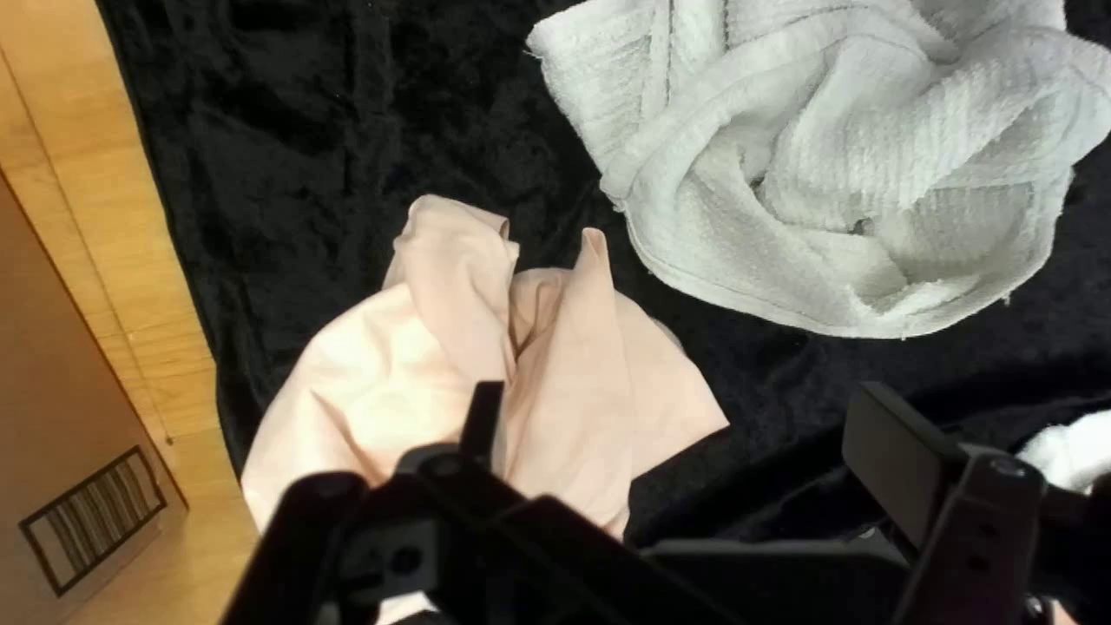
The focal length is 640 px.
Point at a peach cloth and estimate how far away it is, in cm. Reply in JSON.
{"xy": [464, 324], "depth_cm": 24.8}
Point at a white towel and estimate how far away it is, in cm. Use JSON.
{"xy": [835, 141], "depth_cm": 24.2}
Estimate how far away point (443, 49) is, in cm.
29.1
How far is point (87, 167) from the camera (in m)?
0.314
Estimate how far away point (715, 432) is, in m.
0.333
